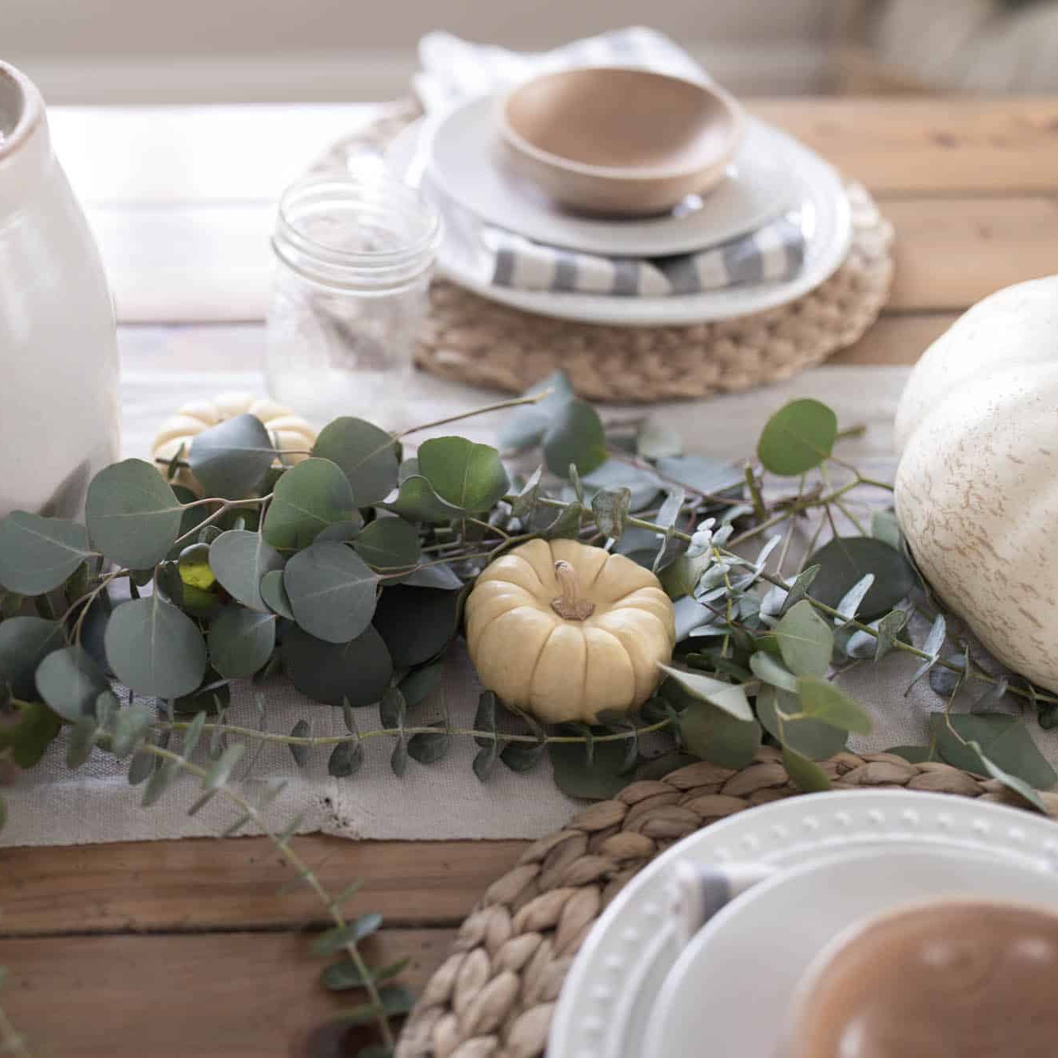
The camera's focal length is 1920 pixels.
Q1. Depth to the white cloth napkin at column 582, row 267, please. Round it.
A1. Somewhere near 119 cm.

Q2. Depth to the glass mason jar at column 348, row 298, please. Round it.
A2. Somewhere near 114 cm.

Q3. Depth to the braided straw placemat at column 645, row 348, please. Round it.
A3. Somewhere near 120 cm.

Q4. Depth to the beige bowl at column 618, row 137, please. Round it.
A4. Somewhere near 130 cm.

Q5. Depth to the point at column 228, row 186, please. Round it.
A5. Somewhere near 138 cm.

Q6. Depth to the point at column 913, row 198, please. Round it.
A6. Somewhere near 138 cm.

